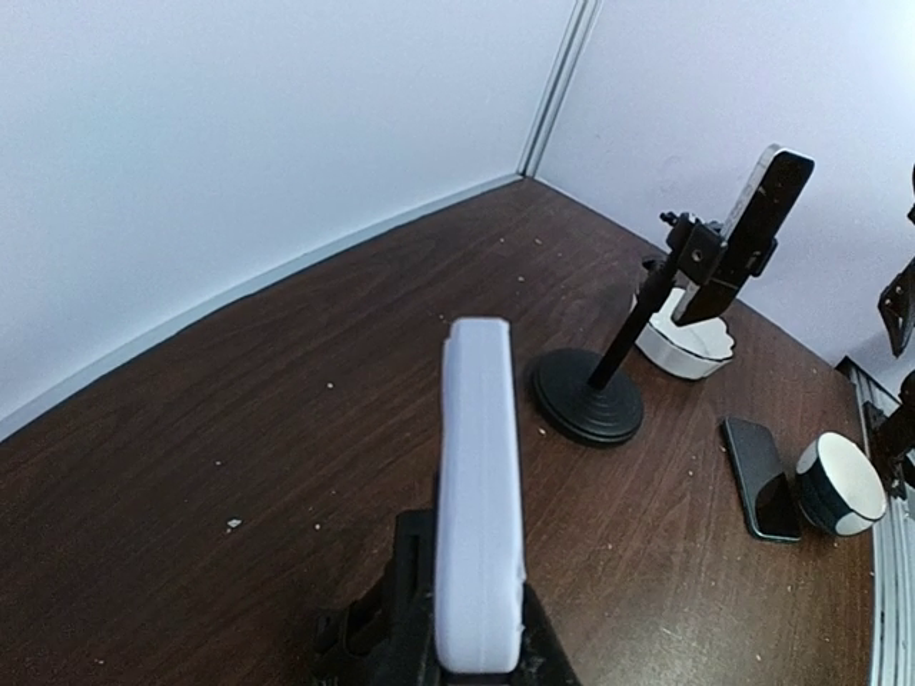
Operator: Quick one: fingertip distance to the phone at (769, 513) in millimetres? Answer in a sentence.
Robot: The straight-line distance between the gripper tips and the phone at (769, 513) is 422mm.
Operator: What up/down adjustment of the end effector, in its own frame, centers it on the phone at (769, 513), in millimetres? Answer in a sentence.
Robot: For the arm to point straight at the phone at (769, 513), its up/down shift in the gripper's own frame is 210mm down.
